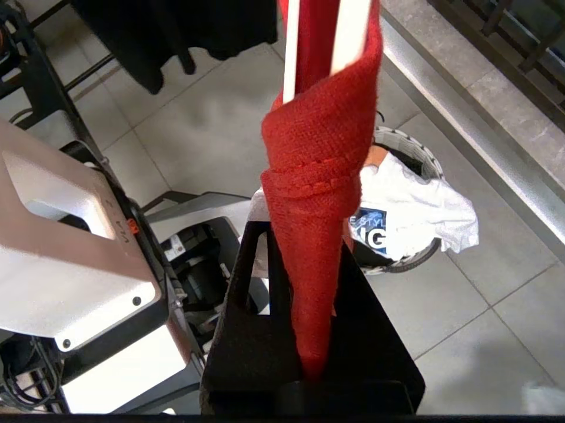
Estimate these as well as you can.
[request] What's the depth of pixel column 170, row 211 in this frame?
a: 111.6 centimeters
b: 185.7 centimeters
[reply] a: 111.6 centimeters
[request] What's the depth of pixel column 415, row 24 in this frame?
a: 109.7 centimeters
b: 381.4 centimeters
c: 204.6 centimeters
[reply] a: 109.7 centimeters
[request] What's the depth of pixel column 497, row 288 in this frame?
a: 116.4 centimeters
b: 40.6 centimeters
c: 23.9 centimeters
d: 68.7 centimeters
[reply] a: 116.4 centimeters
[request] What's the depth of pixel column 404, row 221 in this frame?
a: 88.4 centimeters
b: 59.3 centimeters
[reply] a: 88.4 centimeters
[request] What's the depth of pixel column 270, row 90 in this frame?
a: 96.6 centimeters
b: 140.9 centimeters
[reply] b: 140.9 centimeters
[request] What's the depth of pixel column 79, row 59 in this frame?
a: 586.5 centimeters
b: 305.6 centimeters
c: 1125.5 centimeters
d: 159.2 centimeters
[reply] d: 159.2 centimeters
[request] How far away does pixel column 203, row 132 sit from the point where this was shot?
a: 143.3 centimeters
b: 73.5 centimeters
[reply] a: 143.3 centimeters
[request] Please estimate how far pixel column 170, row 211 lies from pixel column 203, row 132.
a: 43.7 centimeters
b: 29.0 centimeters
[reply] a: 43.7 centimeters
